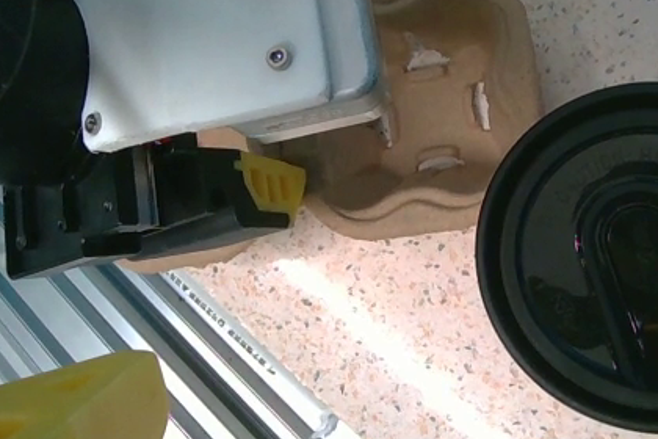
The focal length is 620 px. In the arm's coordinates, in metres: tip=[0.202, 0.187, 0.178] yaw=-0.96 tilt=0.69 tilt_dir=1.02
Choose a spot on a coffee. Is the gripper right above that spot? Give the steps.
Coffee: at (652, 248)
Spot straight below the gripper: (511, 328)
Offset right in the picture ≈ 0.036 m
Offset up in the picture ≈ 0.020 m
Picture right, in the arm's axes = (cos(yaw), sin(yaw)) = (cos(-0.96), sin(-0.96)) = (0.574, -0.819)
Picture up, in the arm's axes = (-sin(yaw), cos(yaw)) = (0.819, 0.574)
Move = offset right × picture right + offset up × picture up = 0.036 × (0.574, -0.819) + 0.020 × (0.819, 0.574) = (0.037, -0.018) m
New position = tip + move = (0.202, 0.187) + (0.037, -0.018) = (0.239, 0.169) m
Length of the move = √(0.037² + (-0.018)²) = 0.041 m
Lined up (within 0.02 m)? 0.041 ≥ 0.02, so no
